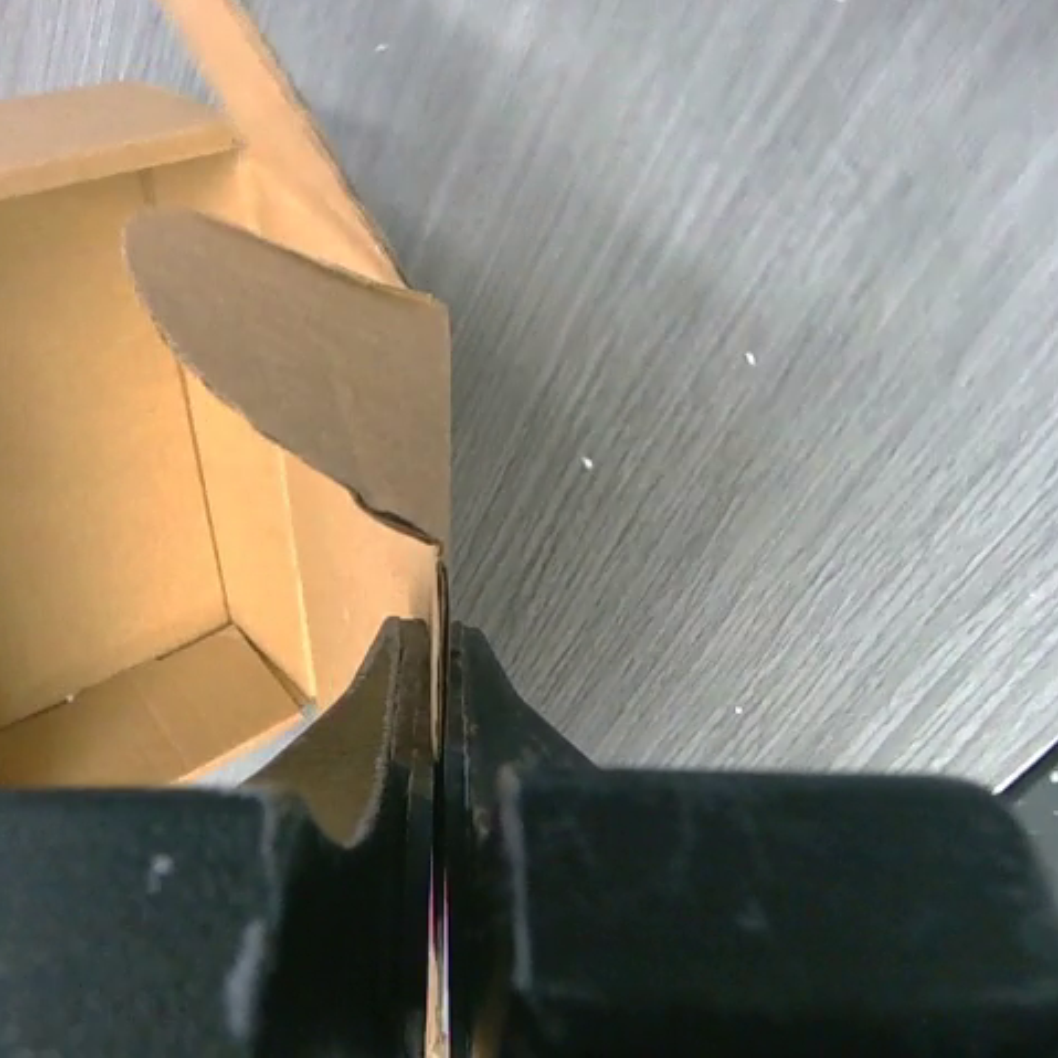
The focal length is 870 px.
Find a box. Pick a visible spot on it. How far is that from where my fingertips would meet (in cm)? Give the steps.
Where the fingertips would meet: at (435, 639), depth ≈ 14.9 cm
Box: at (111, 551), depth ≈ 26.8 cm
Forward = object depth − fingertip depth = 26.8 − 14.9 = 11.9 cm
Right of the fingertips ≈ -10.3 cm
Down from the fingertips ≈ -1.2 cm
Distance = √(forward² + right² + down²) = √(11.9² + (-10.3)² + (-1.2)²) = 15.8 cm
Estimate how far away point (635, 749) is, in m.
0.25
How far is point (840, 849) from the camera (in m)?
0.03
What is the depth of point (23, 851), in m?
0.03
